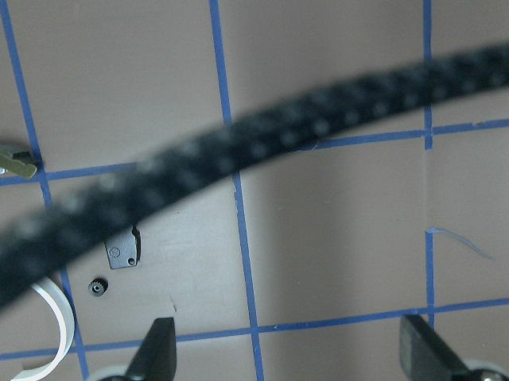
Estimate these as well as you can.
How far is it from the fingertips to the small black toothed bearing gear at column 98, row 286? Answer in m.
0.398 m
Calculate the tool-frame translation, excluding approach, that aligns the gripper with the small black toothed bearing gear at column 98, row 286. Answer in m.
left 0.223 m, down 0.103 m
